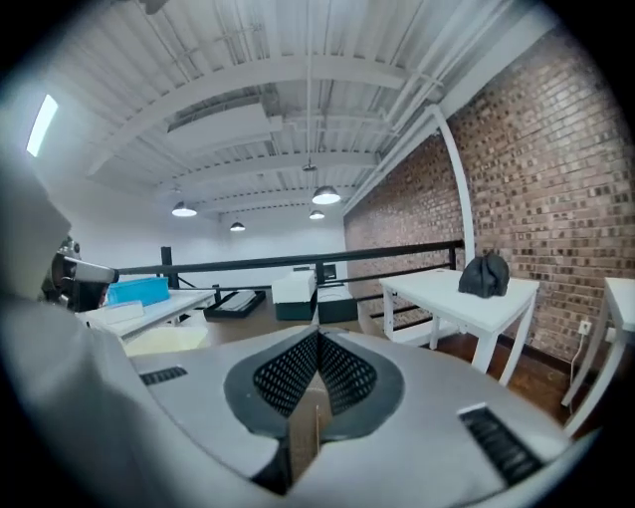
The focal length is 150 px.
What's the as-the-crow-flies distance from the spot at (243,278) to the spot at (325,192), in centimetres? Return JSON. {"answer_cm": 352}
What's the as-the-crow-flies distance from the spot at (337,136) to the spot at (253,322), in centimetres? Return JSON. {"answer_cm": 312}
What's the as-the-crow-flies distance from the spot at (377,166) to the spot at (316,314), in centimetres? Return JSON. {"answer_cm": 332}
